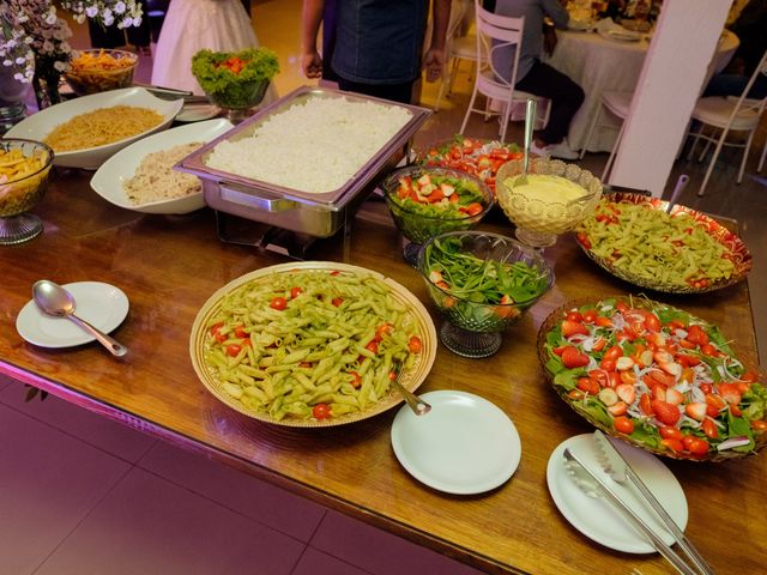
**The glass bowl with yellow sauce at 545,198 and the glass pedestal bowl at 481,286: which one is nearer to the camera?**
The glass pedestal bowl.

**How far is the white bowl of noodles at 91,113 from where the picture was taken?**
1.85 meters.

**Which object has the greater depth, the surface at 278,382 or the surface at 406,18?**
The surface at 406,18.

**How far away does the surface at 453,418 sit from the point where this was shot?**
1.17 meters.

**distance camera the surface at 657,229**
1.53 meters.

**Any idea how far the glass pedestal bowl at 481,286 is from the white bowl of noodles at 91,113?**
1.11 meters.

